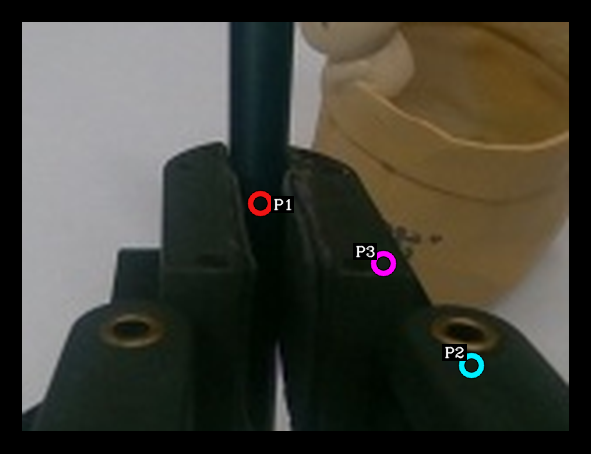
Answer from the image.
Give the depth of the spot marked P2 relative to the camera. ~6.8 cm
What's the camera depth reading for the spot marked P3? ~8.0 cm
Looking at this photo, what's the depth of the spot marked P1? ~10.0 cm
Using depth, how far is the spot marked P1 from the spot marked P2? ~4.0 cm
